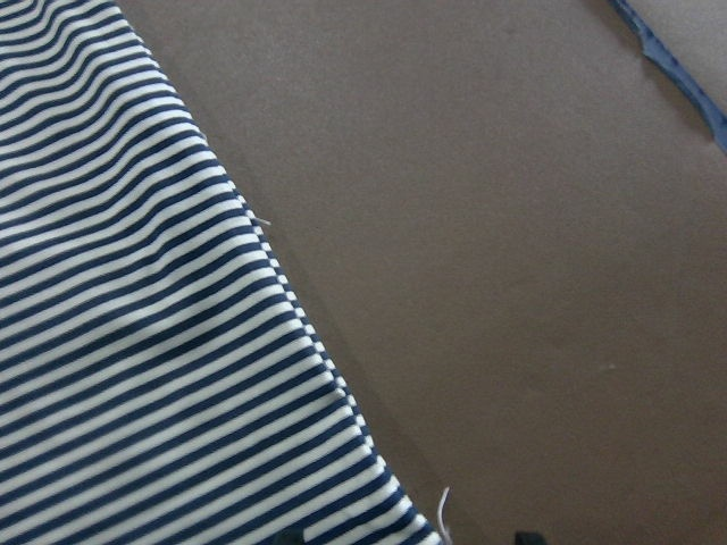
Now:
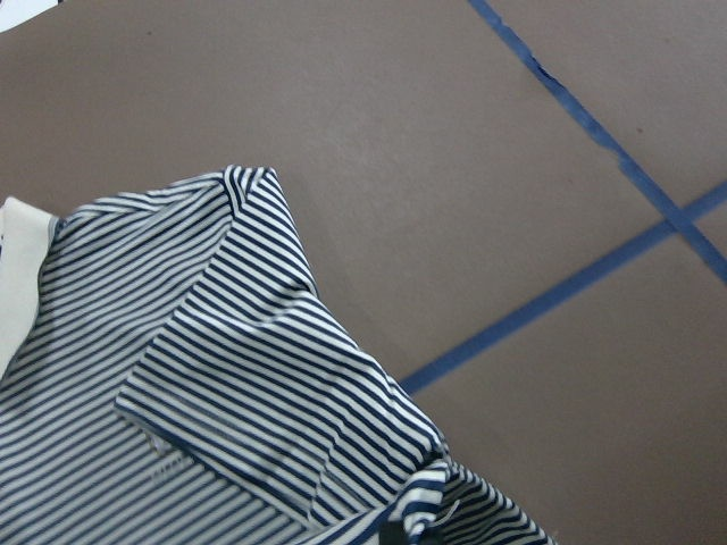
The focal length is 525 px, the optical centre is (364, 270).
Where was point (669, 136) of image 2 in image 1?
out of view
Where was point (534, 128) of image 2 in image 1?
out of view
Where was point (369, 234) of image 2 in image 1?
out of view
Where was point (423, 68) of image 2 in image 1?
out of view
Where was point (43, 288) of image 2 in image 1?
out of view
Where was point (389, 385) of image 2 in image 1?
out of view
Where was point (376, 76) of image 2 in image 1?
out of view
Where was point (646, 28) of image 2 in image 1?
out of view
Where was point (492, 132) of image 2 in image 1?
out of view
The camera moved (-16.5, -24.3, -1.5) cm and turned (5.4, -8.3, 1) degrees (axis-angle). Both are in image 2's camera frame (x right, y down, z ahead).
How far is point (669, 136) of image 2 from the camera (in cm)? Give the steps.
Match in image 1: out of view, so can't triangulate
Depth ≈ 31.6 cm
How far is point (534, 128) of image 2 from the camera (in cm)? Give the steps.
Match in image 1: out of view, so can't triangulate
Depth ≈ 33.0 cm
